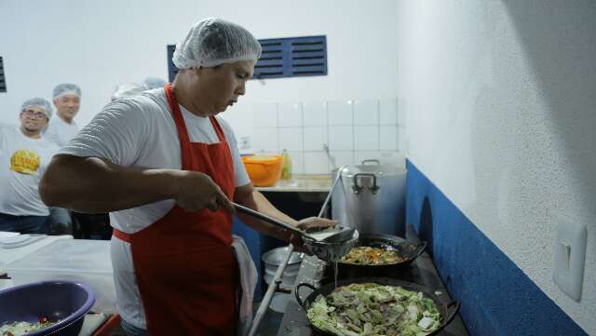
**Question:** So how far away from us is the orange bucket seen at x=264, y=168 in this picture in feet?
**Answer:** The orange bucket seen at x=264, y=168 lies at roughly 12.2 ft from the camera.

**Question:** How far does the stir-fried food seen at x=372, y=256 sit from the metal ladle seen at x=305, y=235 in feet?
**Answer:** In the real scene, the metal ladle seen at x=305, y=235 and the stir-fried food seen at x=372, y=256 are separated by 1.2 ft, point to point.

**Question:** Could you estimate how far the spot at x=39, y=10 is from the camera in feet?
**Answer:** Relative to the camera, the spot at x=39, y=10 sits at a depth of 14.7 ft.

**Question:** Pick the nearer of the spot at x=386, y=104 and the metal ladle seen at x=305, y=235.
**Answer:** In this photo, of the spot at x=386, y=104 and the metal ladle seen at x=305, y=235, the one closer to the camera is the metal ladle seen at x=305, y=235.

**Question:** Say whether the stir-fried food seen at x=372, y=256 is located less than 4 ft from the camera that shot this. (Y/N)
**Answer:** N

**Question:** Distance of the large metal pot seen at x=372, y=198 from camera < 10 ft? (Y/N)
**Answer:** Y

